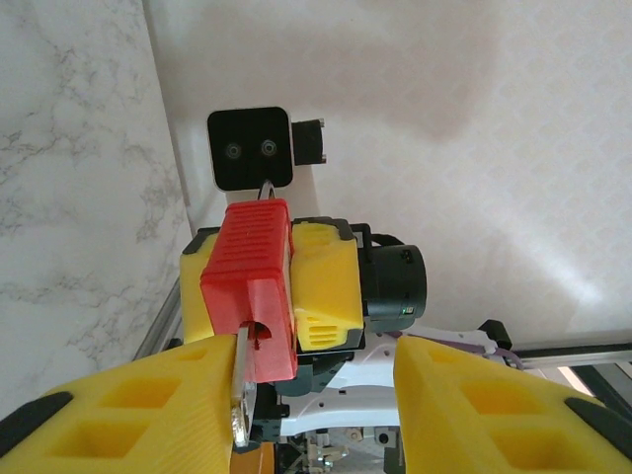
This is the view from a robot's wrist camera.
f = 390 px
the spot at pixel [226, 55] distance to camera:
569 mm.
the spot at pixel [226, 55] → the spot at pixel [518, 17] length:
435 mm.
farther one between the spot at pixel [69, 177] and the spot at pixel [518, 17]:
The spot at pixel [518, 17].
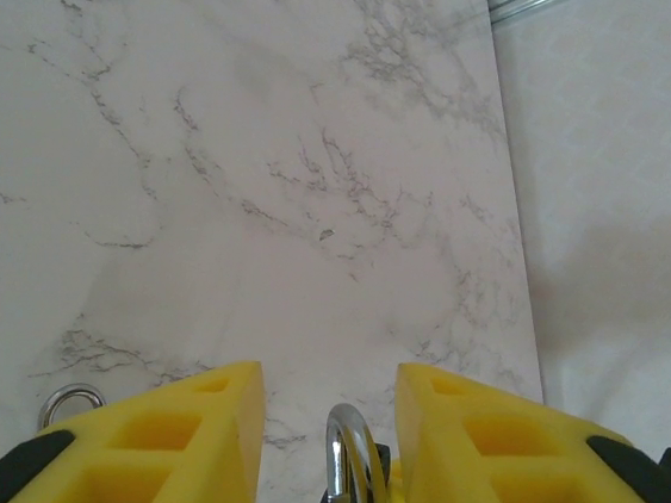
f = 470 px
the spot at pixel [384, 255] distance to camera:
311 mm.
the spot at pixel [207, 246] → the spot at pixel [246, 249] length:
22 mm.
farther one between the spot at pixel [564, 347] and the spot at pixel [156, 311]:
The spot at pixel [564, 347].
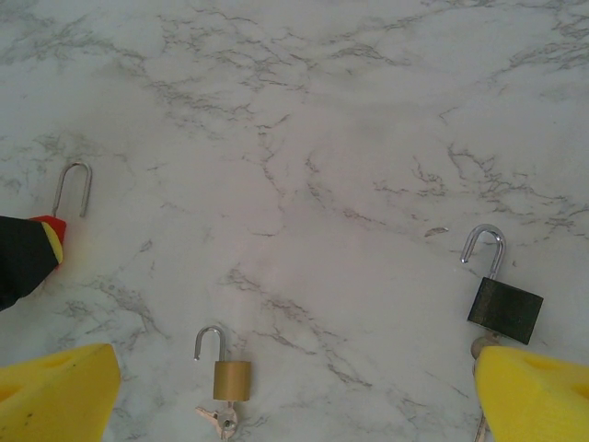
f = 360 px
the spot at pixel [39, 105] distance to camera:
395 mm.
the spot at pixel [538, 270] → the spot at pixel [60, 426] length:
240 mm.
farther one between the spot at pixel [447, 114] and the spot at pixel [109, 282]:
The spot at pixel [109, 282].
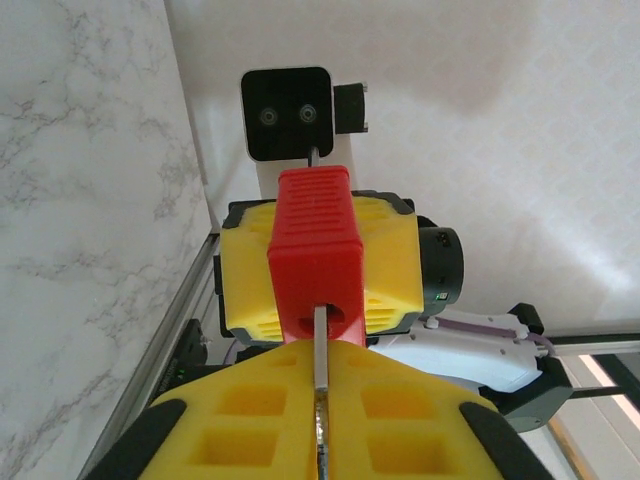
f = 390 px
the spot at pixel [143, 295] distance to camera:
389 mm.
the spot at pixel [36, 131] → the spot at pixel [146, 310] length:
198 mm.
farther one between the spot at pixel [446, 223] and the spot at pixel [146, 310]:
The spot at pixel [446, 223].
